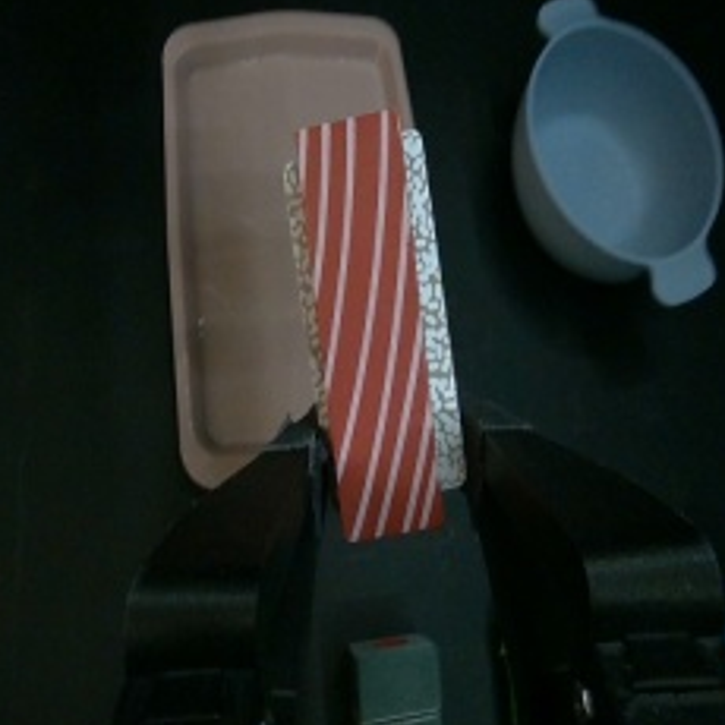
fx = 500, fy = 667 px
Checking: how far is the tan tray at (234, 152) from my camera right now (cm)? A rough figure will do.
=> About 29 centimeters.
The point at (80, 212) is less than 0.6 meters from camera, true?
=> Yes.
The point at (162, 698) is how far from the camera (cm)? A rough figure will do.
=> About 7 centimeters.
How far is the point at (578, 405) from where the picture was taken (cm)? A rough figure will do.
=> About 30 centimeters.
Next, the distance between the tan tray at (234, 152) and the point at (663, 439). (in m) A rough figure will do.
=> About 0.29 meters.
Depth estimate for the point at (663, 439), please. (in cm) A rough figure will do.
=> About 30 centimeters.
